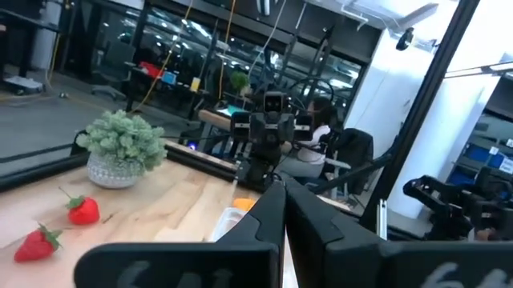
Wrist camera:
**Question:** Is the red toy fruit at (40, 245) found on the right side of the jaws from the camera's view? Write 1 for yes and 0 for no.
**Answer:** 0

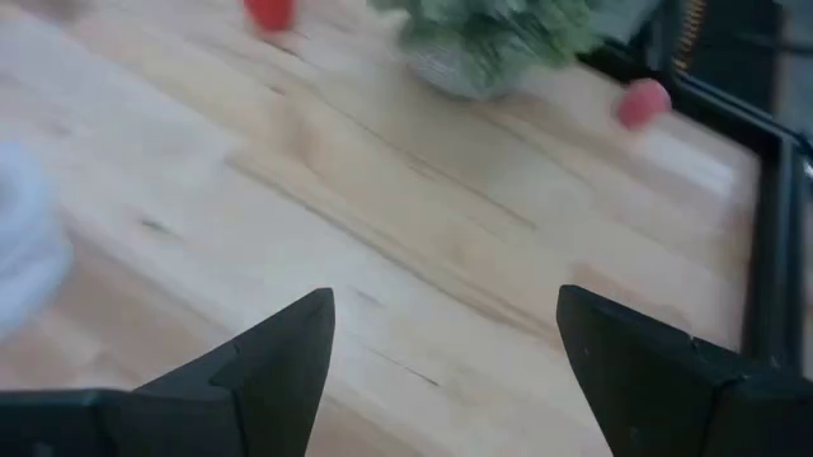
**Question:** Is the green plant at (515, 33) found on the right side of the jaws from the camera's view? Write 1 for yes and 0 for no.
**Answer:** 1

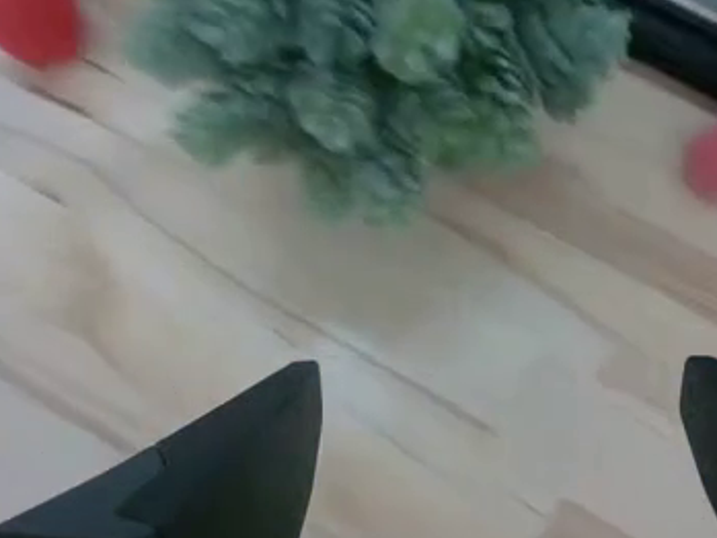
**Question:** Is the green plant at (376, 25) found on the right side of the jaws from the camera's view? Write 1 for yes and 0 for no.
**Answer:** 0

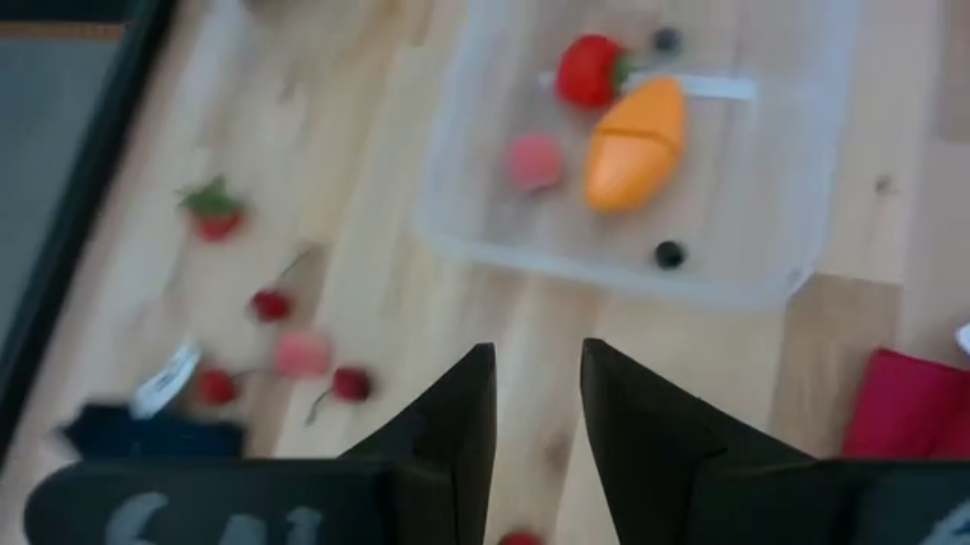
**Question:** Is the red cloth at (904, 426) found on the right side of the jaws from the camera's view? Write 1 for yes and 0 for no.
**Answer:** 1

